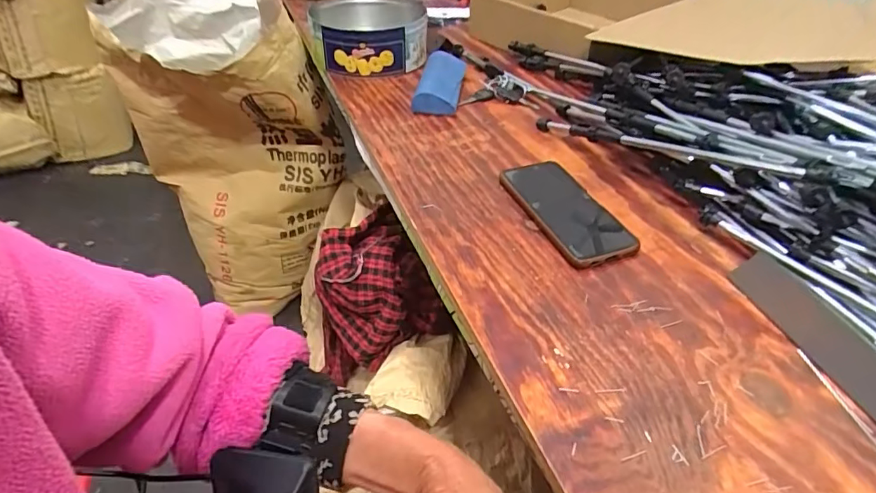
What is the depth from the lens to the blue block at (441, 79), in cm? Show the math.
Edge pixels: (444, 51), (429, 115)
Real size across the line of sight ~ 10.0 cm
Size in pixels = sqrt((444 - 429)**2 + (115 - 51)**2) = 66 px
Focal length ~ 500 px
Depth = focal length * real size / size in pixels = 500 * 10.0 / 66 = 75.8 cm
